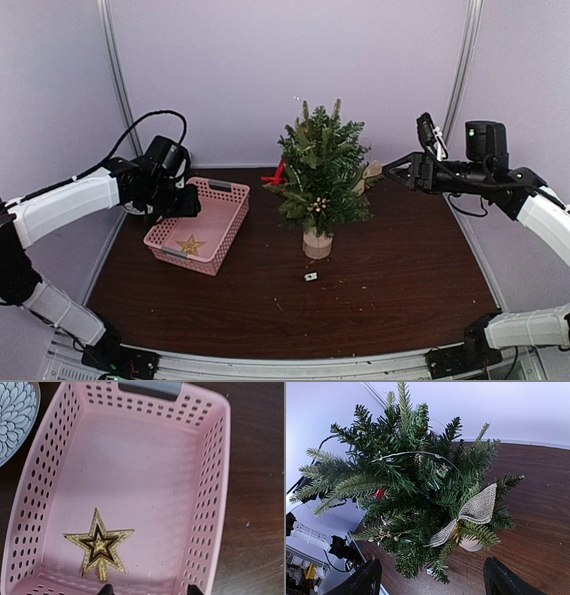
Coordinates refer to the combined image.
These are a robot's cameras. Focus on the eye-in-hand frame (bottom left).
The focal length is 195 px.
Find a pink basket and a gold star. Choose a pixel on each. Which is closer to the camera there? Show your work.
Pink basket: at (213, 482), depth ≈ 21.3 cm
Gold star: at (99, 544), depth ≈ 24.3 cm
Comparison: 21.3 < 24.3
Answer: pink basket
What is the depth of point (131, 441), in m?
0.275
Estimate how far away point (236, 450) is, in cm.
29.5
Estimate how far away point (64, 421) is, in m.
0.225
